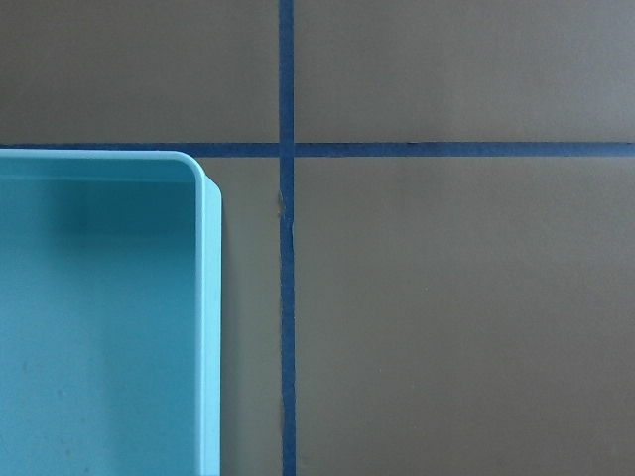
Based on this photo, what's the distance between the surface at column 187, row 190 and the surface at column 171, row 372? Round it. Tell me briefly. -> Around 13 cm.
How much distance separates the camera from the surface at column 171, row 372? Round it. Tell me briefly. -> The depth is 33 cm.
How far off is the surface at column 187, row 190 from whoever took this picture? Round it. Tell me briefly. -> About 32 cm from the camera.
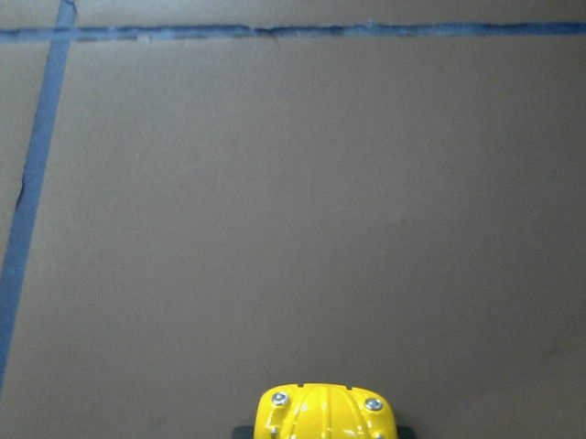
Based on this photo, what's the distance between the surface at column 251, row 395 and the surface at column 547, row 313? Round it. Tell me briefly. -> Around 13 cm.
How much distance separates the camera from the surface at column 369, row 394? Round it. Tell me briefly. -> The depth is 14 cm.
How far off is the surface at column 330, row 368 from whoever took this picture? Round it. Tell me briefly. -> About 17 cm from the camera.
